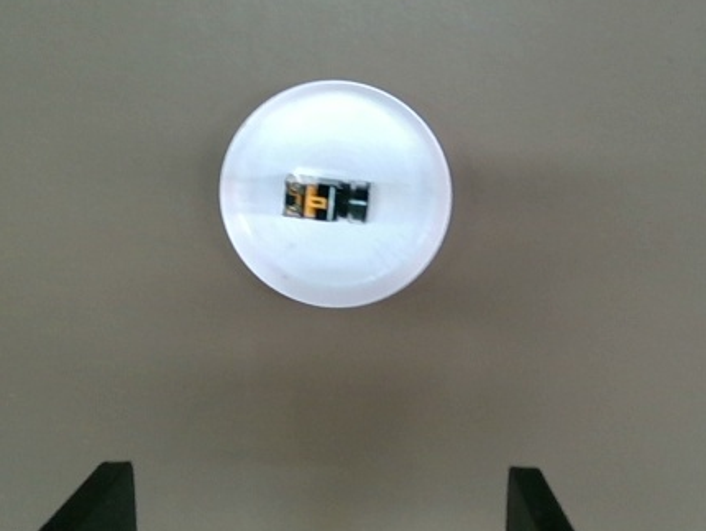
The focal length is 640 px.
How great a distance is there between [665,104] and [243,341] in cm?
40.4

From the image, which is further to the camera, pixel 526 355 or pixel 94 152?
pixel 526 355

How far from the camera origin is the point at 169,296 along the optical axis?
0.55 metres

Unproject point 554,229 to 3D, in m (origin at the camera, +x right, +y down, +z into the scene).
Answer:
(0.170, -0.030, 0.531)

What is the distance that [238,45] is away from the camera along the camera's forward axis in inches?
19.47

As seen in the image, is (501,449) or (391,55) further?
(501,449)

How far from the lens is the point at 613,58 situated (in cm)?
49.2

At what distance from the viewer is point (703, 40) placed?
48.6 cm

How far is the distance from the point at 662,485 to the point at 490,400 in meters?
0.19

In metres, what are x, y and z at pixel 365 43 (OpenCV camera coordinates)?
(0.010, -0.173, 0.493)

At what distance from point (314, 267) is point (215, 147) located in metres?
0.13

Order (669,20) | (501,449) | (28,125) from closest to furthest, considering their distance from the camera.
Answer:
(669,20)
(28,125)
(501,449)

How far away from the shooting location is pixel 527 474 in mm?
140

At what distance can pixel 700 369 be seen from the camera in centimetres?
56.1

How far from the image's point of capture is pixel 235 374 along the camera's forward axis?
1.874ft

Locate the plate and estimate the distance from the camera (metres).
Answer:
[330,280], 0.537 metres

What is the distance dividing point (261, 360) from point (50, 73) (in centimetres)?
29.2

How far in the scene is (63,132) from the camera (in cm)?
51.6
